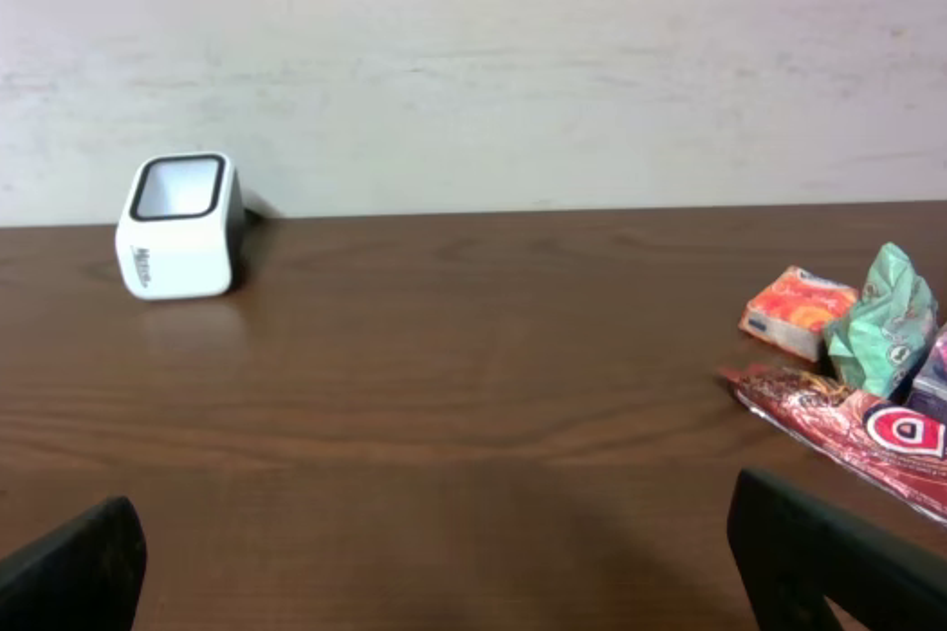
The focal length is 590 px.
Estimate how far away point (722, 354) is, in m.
0.395
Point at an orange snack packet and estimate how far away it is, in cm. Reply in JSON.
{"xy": [803, 300], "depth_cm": 39.1}
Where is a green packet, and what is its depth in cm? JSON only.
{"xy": [879, 339], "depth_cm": 33.0}
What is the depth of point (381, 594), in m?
0.262
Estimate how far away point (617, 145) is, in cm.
55.6
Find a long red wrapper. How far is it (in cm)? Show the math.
Position in the image: (931, 466)
Edges: (857, 471), (890, 405)
Apparent span = √((890 − 857)² + (471 − 405)²) = 74 px
Real span ≈ 3.9 cm
Depth = focal length × real span / apparent span = 590 × 3.9 / 74 = 31.1 cm
